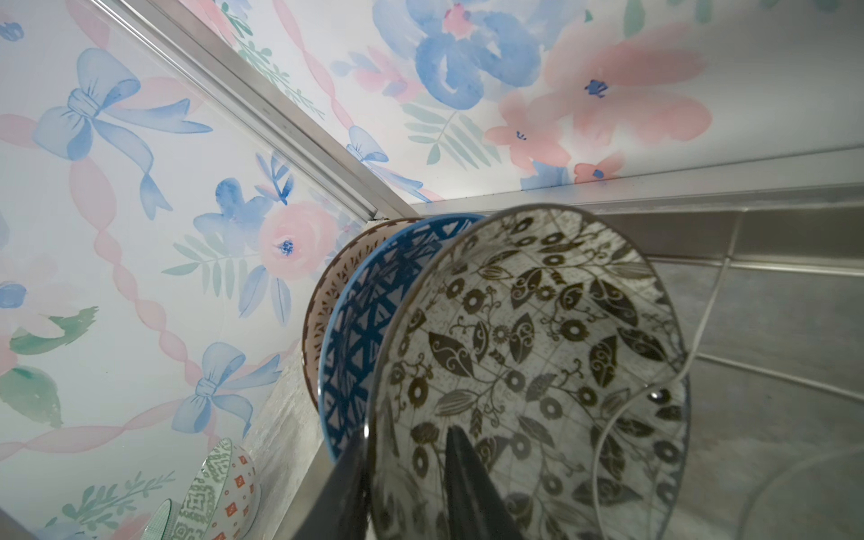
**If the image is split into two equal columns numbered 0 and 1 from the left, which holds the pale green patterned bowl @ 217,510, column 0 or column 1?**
column 0

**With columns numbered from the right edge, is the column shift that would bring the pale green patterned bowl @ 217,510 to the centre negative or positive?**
negative

